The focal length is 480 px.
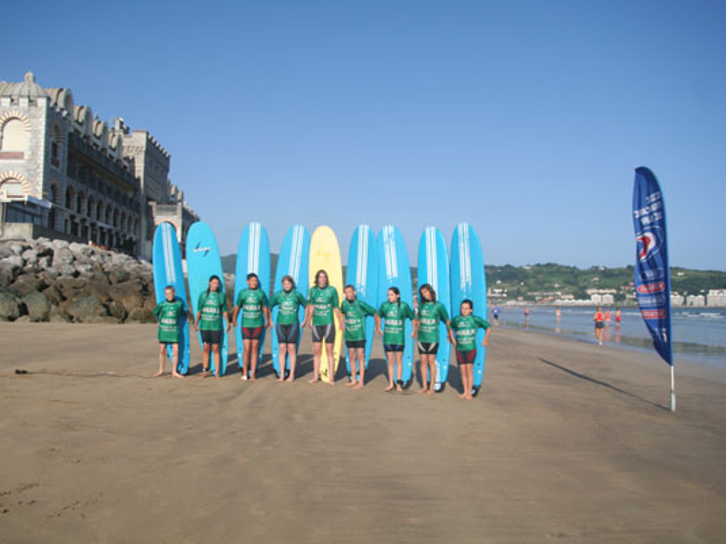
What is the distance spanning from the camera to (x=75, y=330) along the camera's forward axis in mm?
11035

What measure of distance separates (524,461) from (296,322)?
359 centimetres

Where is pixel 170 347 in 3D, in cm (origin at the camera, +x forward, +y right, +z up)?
(654, -265, -105)

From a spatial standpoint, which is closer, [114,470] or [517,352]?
[114,470]

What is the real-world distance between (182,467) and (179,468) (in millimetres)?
25

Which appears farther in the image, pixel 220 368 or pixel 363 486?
pixel 220 368

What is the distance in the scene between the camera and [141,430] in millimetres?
3726

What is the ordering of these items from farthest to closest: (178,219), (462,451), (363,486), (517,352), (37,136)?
(178,219) > (37,136) > (517,352) > (462,451) > (363,486)

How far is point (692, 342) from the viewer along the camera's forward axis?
1806 cm

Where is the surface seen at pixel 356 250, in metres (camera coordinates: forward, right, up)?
(7.21, -0.10, 0.32)

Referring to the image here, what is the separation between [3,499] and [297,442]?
1.84 m

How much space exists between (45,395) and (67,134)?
1090 inches

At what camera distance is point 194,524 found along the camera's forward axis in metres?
2.34

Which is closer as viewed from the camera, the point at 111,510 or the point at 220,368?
the point at 111,510

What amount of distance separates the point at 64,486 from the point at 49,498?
0.50ft

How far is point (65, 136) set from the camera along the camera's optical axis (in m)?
26.7

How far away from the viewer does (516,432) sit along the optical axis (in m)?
4.29

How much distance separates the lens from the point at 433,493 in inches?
114

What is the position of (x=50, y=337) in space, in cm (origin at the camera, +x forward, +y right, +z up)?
(965, -639, -134)

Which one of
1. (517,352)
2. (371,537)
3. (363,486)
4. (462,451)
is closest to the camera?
(371,537)

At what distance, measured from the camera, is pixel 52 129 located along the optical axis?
25.4 metres

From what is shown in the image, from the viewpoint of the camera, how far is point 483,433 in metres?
4.19

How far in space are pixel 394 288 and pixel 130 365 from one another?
410 cm
